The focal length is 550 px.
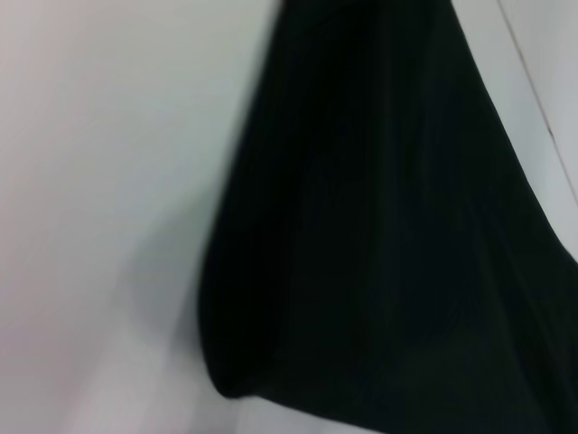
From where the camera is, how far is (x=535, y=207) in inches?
18.13

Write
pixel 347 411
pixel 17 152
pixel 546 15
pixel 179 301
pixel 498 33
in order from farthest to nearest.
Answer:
1. pixel 546 15
2. pixel 498 33
3. pixel 347 411
4. pixel 179 301
5. pixel 17 152

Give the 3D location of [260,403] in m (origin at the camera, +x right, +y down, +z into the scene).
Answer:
(-0.008, 0.065, 0.195)

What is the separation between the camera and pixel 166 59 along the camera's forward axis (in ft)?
0.524

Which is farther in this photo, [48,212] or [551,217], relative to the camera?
[551,217]

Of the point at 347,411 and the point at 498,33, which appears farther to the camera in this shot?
the point at 498,33

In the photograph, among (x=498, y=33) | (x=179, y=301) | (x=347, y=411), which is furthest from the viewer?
(x=498, y=33)

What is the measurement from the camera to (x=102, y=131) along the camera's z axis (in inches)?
5.64

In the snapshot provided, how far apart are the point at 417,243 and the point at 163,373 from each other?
0.170 m

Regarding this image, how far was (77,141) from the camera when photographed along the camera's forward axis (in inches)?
5.42

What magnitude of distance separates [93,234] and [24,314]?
0.082 feet

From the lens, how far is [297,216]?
0.661 feet

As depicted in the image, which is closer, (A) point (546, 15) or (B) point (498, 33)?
(B) point (498, 33)

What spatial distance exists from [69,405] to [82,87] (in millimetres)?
79

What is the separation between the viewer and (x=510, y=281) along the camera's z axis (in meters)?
0.418

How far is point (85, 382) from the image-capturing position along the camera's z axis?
14.1cm

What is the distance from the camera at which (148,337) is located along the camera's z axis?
6.14 inches

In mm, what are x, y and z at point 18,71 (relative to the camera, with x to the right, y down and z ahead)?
(-60, -34, 126)

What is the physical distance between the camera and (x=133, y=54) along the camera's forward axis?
151 mm

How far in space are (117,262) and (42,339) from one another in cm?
2.7

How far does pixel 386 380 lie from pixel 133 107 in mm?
174

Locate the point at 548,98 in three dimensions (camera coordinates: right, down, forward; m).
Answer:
(0.236, -0.109, 0.495)

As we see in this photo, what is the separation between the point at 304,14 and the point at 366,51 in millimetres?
35
